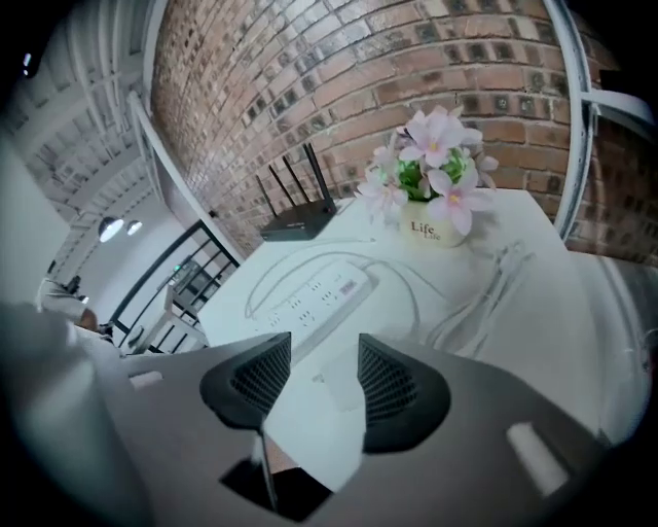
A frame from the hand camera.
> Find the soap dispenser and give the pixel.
not in this picture
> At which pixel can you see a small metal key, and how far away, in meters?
not in the image
> Point to the strip, then give the depth in meters.
(314, 293), 0.232 m
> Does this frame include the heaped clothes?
no
> Find the depth of the spot at (284, 318). Measure in meters. Just the number.
0.223
> What distance is there between the spot at (357, 213) and the spot at (329, 278), in meters? Just the number.
0.258
